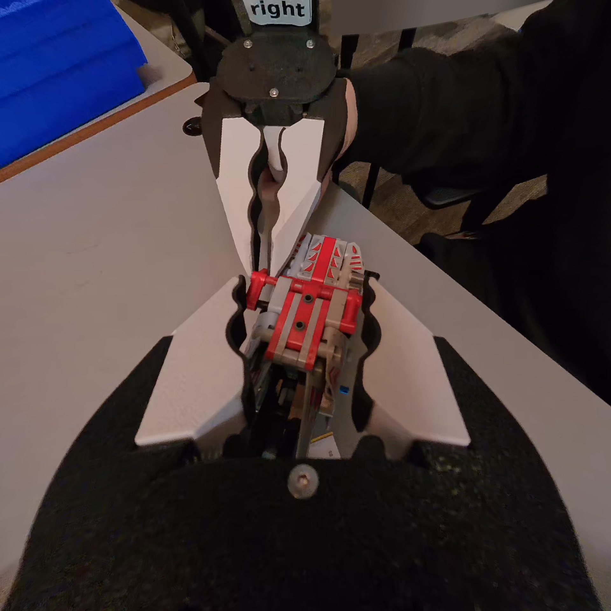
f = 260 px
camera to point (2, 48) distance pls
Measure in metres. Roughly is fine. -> 0.25 m.
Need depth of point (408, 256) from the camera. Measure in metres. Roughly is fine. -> 0.25 m.
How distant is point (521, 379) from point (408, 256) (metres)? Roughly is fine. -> 0.14 m.
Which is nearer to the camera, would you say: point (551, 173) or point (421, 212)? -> Point (551, 173).
